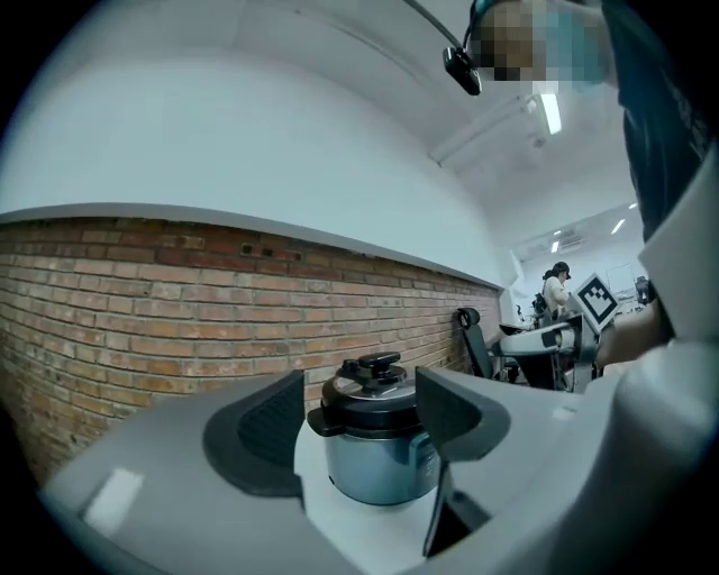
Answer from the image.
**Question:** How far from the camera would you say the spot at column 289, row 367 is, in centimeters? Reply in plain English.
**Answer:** Measured from the camera, the spot at column 289, row 367 is 54.2 centimeters away.

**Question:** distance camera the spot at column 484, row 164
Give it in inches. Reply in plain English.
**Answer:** The distance between the lens and the spot at column 484, row 164 is 69.9 inches.

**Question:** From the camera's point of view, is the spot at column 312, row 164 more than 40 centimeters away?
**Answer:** Yes

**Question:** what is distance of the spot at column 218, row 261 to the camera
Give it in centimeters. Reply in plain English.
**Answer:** In this image, the depth of the spot at column 218, row 261 is roughly 48.0 centimeters.

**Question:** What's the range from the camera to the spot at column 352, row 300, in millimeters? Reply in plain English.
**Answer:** The z-distance from the camera to the spot at column 352, row 300 is 751 millimeters.

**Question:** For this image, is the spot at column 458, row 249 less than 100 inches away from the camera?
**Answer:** Yes

